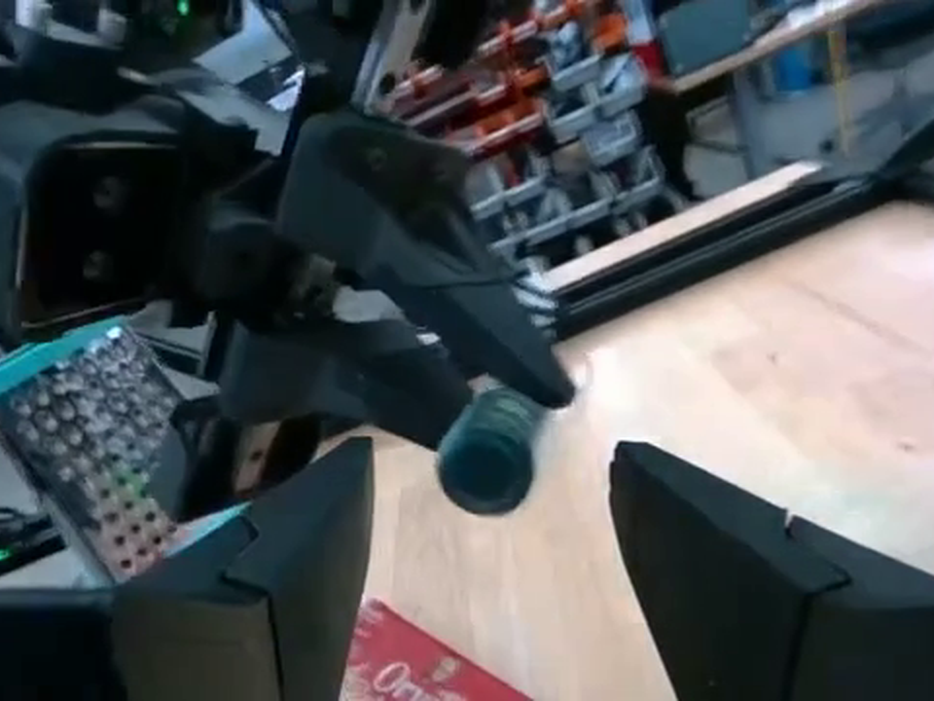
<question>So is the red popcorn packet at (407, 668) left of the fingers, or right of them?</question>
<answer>Going by the photo, left.</answer>
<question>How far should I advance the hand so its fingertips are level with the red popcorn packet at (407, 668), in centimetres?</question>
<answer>Roughly 12.8 centimetres ahead of the tips.</answer>
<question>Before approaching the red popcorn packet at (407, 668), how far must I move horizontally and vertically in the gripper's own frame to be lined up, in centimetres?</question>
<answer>Move 2.1 centimetres left and 18.5 centimetres down.</answer>
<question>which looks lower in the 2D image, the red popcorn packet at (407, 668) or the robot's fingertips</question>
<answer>In the 2D image, the red popcorn packet at (407, 668) appears lower than the robot's fingertips.</answer>
